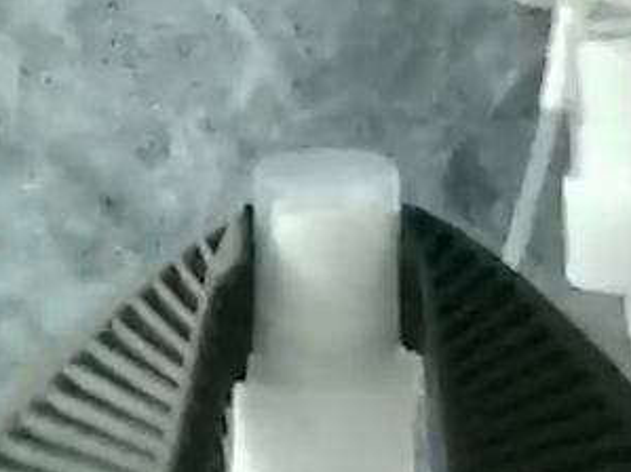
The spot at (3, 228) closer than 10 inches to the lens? Yes
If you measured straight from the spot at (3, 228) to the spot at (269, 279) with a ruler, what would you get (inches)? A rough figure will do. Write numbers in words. Three inches
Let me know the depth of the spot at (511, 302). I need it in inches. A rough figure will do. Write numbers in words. Four inches
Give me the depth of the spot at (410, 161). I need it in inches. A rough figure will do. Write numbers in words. Six inches
